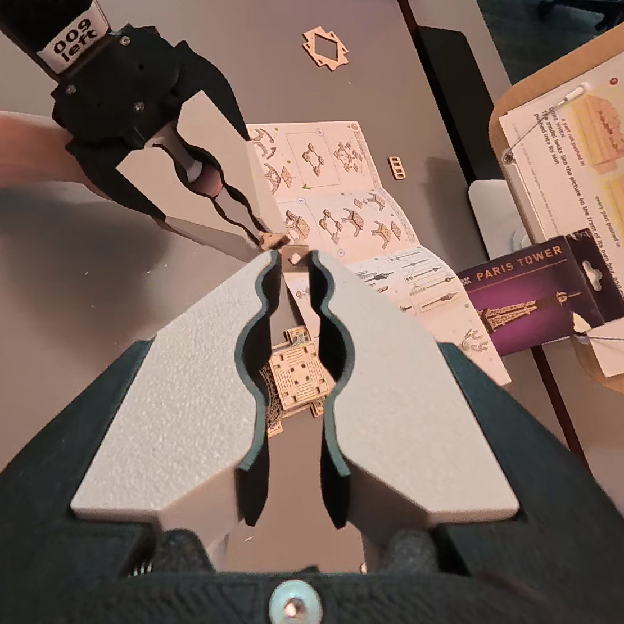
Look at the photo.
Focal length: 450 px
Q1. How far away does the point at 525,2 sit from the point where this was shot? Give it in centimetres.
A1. 225.2

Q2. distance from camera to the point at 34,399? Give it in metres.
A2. 0.326

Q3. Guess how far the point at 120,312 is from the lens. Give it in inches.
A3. 14.5

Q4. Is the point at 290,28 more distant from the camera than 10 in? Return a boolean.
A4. True

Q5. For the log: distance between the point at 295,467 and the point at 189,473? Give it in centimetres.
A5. 35.1

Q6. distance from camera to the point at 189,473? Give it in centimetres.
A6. 6.8

